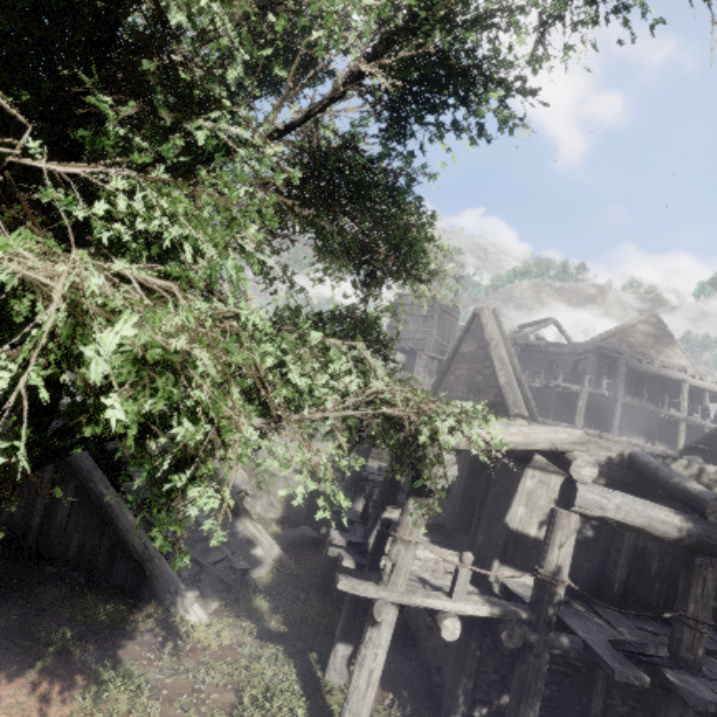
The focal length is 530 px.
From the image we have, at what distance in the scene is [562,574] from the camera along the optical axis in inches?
354

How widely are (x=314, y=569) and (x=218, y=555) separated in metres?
3.57

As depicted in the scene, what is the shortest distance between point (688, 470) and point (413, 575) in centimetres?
608

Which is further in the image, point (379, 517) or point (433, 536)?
point (433, 536)

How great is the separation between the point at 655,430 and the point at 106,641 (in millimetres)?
33391

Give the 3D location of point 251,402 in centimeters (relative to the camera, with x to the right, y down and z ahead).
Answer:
(-134, 52, 651)

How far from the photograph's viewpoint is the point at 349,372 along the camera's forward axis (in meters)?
7.52

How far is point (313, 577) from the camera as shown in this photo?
16.4 metres

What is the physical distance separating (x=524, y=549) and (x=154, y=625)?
780 centimetres

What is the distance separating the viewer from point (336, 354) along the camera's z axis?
6.72 m

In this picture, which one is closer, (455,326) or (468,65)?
(468,65)

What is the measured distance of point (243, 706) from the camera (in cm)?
979

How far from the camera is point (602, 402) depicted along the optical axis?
111ft

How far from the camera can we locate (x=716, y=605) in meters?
11.5

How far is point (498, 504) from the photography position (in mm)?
11220

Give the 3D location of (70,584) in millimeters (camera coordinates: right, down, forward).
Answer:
(-6855, 5268, 12498)

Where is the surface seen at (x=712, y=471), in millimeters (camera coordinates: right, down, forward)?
(7091, 2202, 11753)

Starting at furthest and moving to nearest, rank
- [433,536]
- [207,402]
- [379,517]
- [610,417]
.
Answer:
[610,417] → [433,536] → [379,517] → [207,402]

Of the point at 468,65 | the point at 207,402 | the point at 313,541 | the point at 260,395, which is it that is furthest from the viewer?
the point at 313,541

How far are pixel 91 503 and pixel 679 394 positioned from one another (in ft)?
107

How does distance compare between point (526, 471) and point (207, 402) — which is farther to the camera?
point (526, 471)

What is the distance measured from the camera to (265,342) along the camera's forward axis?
6.22 meters

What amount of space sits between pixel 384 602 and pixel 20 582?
895 cm
